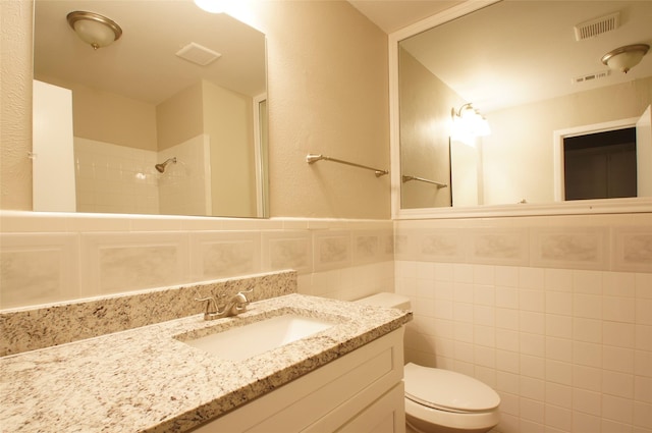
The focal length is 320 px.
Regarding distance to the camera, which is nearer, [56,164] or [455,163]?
[56,164]

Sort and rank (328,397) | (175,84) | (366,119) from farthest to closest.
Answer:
(366,119), (175,84), (328,397)

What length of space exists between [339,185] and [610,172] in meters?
1.20

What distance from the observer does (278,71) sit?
1.32 m

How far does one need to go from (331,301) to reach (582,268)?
3.88 ft

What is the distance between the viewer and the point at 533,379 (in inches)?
60.7

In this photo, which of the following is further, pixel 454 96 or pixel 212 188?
pixel 454 96

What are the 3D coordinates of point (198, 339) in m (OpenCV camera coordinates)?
(-0.33, 0.32, 0.83)

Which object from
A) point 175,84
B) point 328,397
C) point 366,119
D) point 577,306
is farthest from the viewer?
point 366,119

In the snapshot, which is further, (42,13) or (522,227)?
(522,227)

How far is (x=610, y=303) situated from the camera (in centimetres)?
138

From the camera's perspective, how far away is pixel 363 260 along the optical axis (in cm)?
170

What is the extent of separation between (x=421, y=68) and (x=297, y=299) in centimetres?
167

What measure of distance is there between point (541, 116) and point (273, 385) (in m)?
1.78

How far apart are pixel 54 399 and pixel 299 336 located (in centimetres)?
62

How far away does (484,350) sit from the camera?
5.49ft

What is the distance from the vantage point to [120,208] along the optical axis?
0.87 m

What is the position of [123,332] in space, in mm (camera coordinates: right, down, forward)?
(-502, 288, 797)

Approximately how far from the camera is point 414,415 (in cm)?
126

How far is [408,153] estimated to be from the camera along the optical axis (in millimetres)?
2041

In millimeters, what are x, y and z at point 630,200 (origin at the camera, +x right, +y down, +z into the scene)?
(1286, -69, 1358)

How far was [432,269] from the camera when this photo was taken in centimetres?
185

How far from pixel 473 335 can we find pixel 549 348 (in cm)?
33
